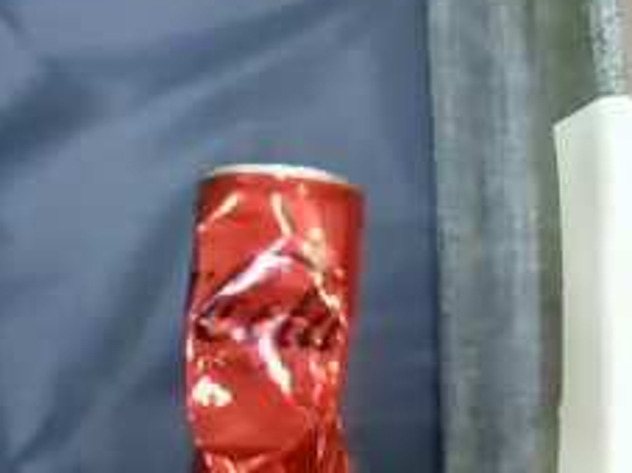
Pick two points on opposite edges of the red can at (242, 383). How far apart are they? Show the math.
True span ≈ 4.3 cm
Edges: (186, 383), (339, 384)
Span in pixels = sqrt((339 - 186)^2 + (384 - 383)^2) = 153 px
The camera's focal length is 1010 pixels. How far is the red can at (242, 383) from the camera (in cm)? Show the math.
Distance from the camera = focal length * true span / span in pixels = 1010 * 4.3 / 153 = 28.4 cm
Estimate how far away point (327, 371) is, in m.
0.28
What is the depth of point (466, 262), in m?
0.32
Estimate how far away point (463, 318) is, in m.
0.32
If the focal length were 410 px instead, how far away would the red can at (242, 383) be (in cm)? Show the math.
Distance from the camera = focal length * true span / span in pixels = 410 * 4.3 / 153 = 11.5 cm
